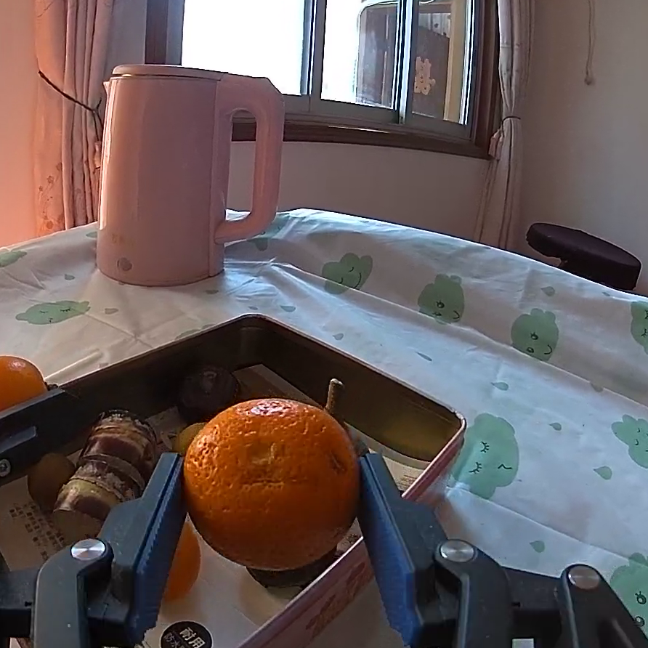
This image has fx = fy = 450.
If this shot were displayed unmirrored, unlike a selfie preview, is the pink kettle on the right or left of the pebbled orange seen at [272, 469]? -> left
If the photo were cut along a vertical line running between the lid and the pebbled orange seen at [272, 469], which piece would hold the pebbled orange seen at [272, 469], the left or right one? -> right
Hooking the cloth seen at [635, 446] and towing it leftward across the picture would take it which way, away from the centre or toward the centre? -> toward the centre
